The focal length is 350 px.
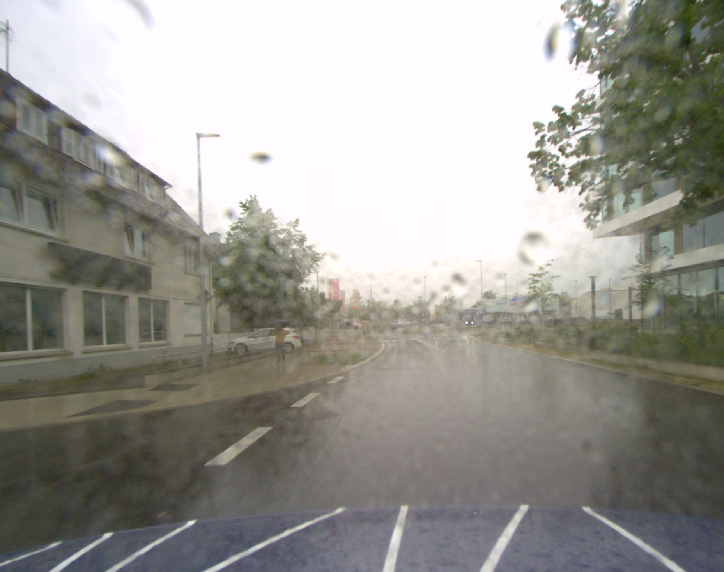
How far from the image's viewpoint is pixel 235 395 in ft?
30.6

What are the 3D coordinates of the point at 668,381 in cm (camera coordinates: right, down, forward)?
(779, 239, 787)

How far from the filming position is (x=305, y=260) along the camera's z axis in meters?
30.8

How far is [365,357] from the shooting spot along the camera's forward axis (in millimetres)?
18548

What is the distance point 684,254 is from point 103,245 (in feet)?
119

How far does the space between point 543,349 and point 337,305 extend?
26.3 m

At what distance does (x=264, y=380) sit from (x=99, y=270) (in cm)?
727

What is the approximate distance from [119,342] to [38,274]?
4.24 meters

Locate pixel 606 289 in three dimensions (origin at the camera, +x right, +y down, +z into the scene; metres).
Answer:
(52.95, 0.51, 70.99)

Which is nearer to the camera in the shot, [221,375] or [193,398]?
[193,398]

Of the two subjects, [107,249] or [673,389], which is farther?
[107,249]

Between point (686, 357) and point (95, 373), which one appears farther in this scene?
point (95, 373)

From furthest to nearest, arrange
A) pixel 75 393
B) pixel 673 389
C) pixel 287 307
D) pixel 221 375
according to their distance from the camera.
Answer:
1. pixel 287 307
2. pixel 221 375
3. pixel 75 393
4. pixel 673 389

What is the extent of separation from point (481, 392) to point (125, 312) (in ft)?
46.2

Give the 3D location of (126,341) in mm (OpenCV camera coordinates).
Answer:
(-9098, 2284, 15099)

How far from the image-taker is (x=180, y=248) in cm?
1937

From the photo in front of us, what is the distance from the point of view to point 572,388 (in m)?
7.99

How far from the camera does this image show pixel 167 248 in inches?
719

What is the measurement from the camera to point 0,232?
10933 mm

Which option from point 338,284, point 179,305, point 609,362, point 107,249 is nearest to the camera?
point 609,362

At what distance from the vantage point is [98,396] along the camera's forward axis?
9301 mm

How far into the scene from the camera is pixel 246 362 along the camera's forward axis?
15.9m

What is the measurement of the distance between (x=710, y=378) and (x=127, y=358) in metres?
18.9
